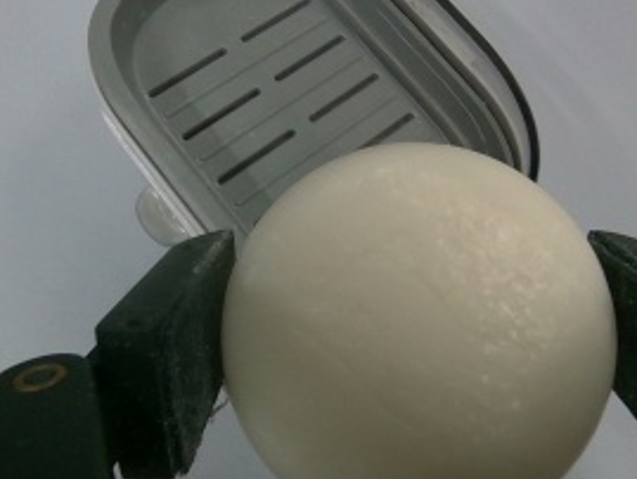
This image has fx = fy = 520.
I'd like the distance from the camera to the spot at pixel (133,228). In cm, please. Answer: approximately 19.4 centimeters
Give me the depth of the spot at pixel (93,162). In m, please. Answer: approximately 0.200 meters
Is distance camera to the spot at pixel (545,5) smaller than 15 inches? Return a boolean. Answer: true
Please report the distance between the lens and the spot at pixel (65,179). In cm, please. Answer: approximately 20.1 centimeters
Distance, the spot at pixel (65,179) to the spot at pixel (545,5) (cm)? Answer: approximately 18.6 centimeters
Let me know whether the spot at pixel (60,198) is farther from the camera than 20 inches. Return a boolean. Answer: false
